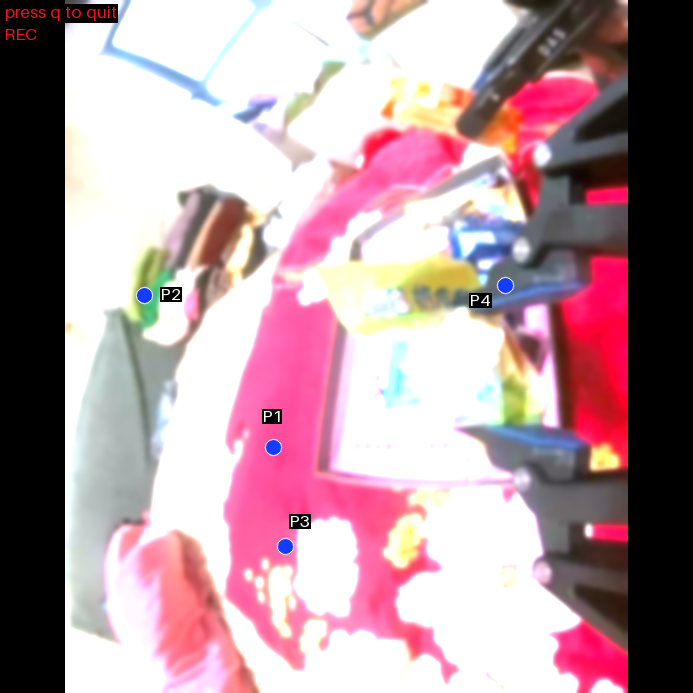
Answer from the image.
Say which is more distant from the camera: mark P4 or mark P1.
mark P1
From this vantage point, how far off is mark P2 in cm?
154.6
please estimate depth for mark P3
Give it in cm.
31.9
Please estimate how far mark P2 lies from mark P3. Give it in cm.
171.9
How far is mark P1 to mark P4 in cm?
41.1
